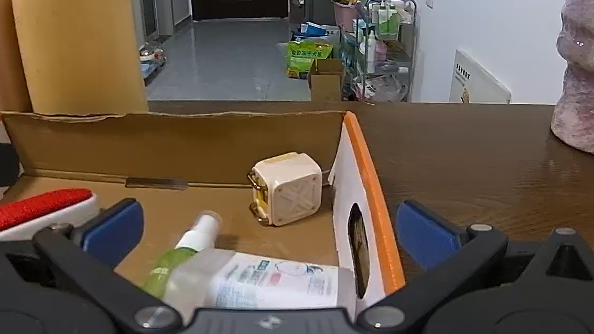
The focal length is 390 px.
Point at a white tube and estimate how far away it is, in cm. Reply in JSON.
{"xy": [276, 280], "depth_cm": 16.2}
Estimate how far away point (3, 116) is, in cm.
31.0
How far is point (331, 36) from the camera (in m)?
2.632
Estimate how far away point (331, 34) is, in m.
2.644
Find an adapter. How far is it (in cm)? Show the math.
Location: (289, 194)
Edge pixels: (252, 198), (322, 179)
Size in pixels = √((322 - 252)² + (198 - 179)²) = 73 px
True size ≈ 5.4 cm
Depth = focal length · true size / size in pixels = 390 · 5.4 / 73 = 28.8 cm
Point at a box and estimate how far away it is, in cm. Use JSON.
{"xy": [166, 141], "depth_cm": 31.1}
